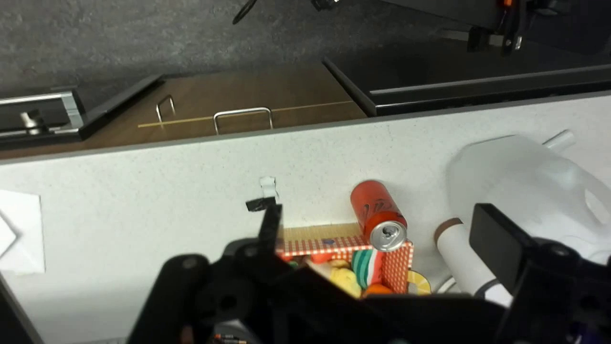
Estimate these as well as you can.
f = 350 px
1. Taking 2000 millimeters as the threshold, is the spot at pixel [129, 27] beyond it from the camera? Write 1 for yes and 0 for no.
0
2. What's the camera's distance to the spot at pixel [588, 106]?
577 millimeters.
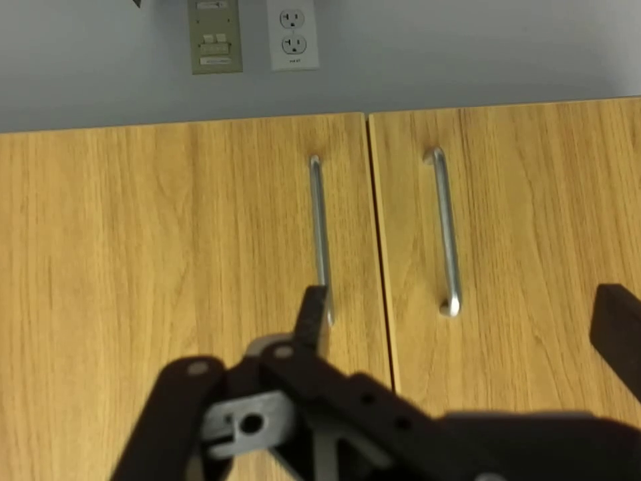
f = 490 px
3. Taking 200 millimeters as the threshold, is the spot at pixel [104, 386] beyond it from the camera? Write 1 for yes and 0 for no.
1
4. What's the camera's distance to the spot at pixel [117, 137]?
329 millimeters.
